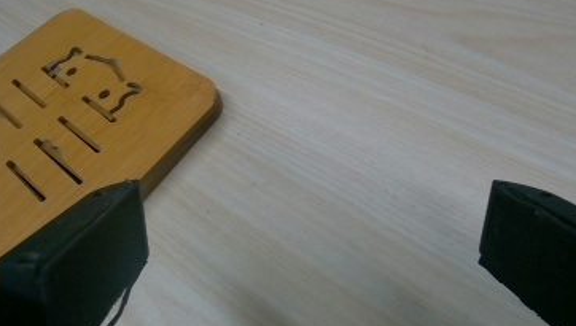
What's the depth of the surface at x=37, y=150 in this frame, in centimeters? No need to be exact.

Roughly 16 centimeters.

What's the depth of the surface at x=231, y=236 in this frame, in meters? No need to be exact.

Roughly 0.14 meters.

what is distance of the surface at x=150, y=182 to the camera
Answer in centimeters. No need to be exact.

Roughly 15 centimeters.

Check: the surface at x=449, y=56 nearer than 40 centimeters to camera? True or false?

True.

